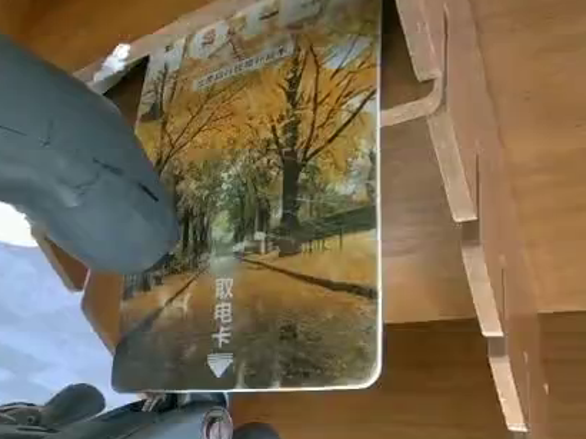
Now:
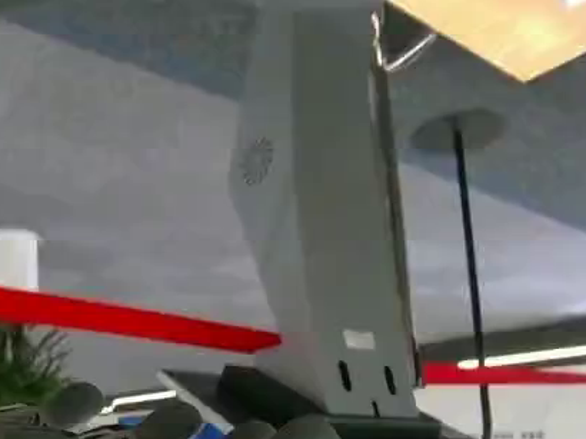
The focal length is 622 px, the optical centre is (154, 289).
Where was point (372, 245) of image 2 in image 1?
out of view
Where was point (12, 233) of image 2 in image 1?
out of view
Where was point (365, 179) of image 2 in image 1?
hidden
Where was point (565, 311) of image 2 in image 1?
out of view
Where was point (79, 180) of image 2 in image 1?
[35, 300]
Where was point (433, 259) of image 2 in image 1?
out of view
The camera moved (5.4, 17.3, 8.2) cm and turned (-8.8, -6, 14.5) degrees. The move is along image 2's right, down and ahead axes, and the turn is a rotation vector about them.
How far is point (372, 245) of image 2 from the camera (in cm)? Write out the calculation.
Match in image 1: out of view, so can't triangulate
Depth ~ 111.0 cm
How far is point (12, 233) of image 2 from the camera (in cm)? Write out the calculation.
Match in image 1: out of view, so can't triangulate
Depth ~ 296.4 cm
